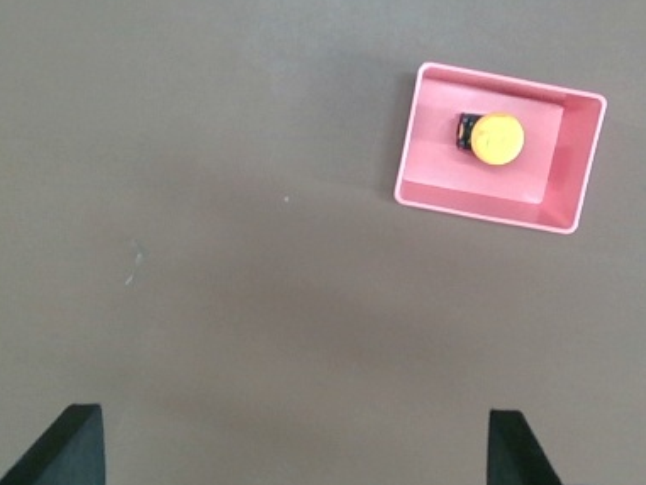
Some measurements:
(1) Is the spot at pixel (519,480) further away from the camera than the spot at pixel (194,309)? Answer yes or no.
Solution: No
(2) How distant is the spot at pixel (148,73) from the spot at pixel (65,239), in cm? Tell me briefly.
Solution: Just about 16.7 centimeters.
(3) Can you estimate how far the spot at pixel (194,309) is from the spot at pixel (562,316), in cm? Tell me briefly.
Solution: Around 33.2 centimeters.
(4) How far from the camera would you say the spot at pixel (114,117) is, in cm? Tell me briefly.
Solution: Maybe 56.4 centimeters.
